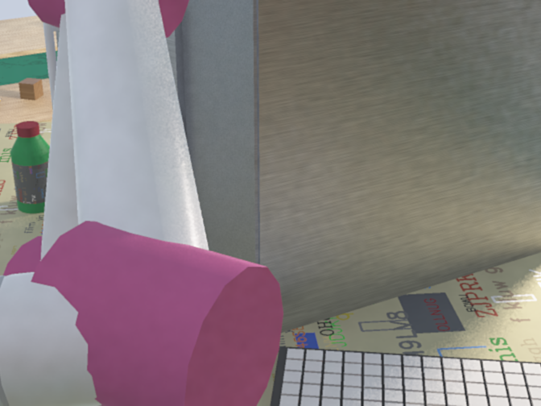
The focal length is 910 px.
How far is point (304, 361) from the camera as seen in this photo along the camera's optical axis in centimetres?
89.4

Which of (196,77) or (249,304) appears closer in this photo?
(249,304)

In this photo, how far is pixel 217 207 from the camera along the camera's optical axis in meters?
0.97

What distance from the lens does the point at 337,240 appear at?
954 mm

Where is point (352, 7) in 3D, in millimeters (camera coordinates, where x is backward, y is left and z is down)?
(-853, -76, -183)

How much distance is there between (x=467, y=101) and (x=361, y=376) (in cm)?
31.7

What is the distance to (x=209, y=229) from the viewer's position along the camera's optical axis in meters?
1.00

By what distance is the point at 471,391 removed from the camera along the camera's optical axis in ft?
2.78

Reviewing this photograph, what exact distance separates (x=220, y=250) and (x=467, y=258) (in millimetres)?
293

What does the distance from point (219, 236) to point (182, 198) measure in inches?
19.89

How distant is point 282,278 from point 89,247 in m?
0.52

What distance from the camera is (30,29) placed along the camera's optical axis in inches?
83.26

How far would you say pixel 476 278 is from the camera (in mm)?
1069

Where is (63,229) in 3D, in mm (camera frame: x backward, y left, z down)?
(-707, 163, 21)

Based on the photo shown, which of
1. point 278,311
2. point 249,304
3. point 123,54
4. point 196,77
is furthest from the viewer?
point 196,77

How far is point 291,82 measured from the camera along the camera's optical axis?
33.47 inches

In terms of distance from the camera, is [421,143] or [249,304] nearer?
[249,304]
